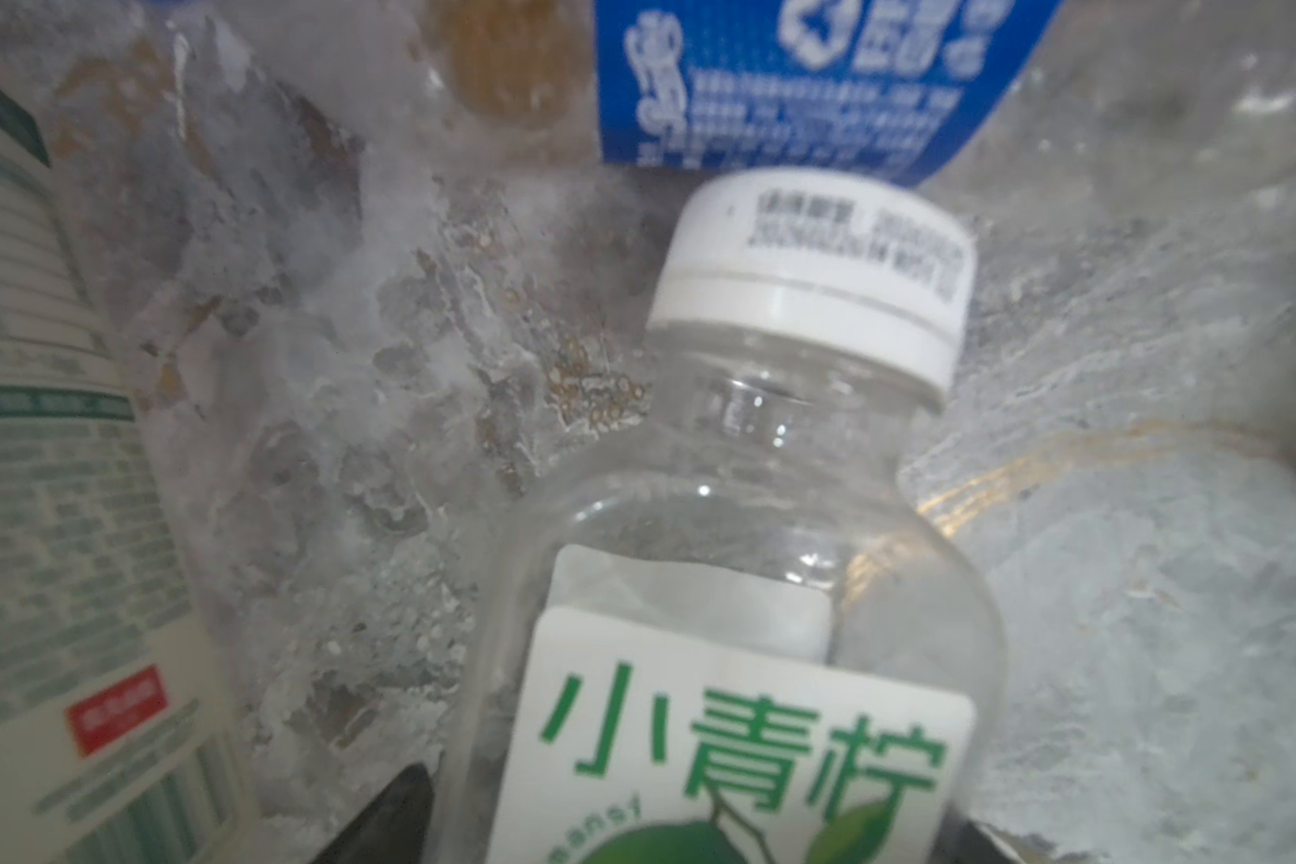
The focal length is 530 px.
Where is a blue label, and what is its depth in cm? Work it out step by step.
Position in the image: (860, 84)
Endpoints: (599, 91), (1004, 91)
Size in pixels = 1004 − 599 = 405 px
True size ≈ 4.0 cm
Depth = focal length × true size ÷ size in pixels = 530 × 4.0 ÷ 405 = 5.2 cm
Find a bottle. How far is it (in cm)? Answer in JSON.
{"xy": [80, 802], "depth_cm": 6.3}
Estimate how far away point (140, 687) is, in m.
0.073
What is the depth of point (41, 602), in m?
0.064
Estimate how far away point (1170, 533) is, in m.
0.107
